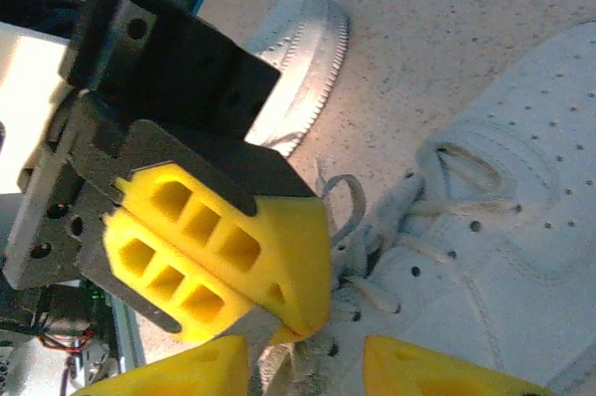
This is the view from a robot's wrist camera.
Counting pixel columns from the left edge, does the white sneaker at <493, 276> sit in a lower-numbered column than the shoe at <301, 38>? no
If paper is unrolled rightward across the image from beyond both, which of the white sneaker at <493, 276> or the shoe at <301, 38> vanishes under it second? the white sneaker
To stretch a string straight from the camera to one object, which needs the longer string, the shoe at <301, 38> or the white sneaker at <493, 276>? the shoe
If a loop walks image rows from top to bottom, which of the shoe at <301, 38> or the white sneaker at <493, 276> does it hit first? the shoe
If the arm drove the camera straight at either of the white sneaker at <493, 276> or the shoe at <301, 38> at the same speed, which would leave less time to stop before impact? the white sneaker
